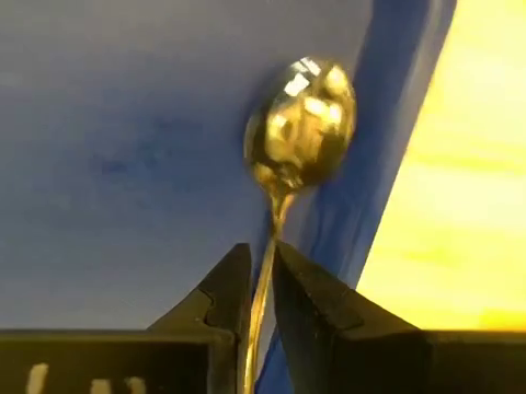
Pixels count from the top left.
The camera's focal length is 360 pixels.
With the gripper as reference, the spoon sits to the right.
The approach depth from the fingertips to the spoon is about 2.2 centimetres.
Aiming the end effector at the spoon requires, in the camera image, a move up.
